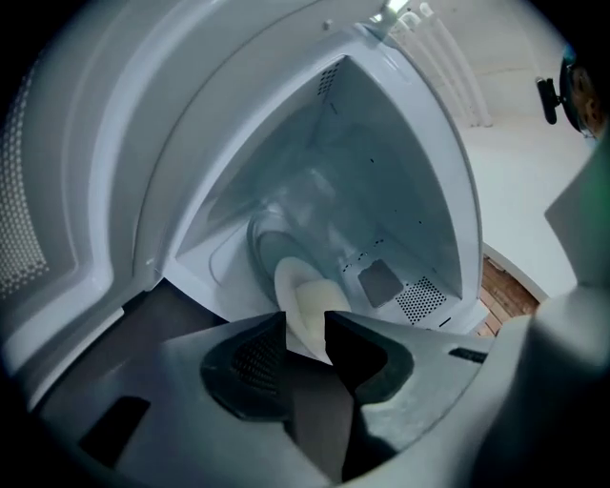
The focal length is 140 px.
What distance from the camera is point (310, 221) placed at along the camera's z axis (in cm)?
35.7

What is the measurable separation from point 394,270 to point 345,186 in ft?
0.678

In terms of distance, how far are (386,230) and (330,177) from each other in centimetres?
18.1

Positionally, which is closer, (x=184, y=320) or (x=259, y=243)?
(x=184, y=320)

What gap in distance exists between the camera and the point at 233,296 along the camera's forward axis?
11.4 centimetres

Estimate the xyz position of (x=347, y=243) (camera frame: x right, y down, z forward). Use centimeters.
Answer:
(10.8, 0.3, 37.1)

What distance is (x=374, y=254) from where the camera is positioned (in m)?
0.322

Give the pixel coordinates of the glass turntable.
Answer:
(265, 239)

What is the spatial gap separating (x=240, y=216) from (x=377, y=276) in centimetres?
27.8

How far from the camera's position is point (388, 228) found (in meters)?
0.295

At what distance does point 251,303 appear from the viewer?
123 millimetres

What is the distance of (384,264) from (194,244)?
0.320 meters

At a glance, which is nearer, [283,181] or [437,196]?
[437,196]

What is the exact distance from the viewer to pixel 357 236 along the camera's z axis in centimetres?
36.0

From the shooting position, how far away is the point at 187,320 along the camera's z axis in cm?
9.8

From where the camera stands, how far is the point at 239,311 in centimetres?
11.4

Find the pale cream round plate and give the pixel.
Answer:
[303, 298]

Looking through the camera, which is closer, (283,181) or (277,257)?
(277,257)

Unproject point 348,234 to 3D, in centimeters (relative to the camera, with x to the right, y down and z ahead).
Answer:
(10.8, -1.9, 36.2)
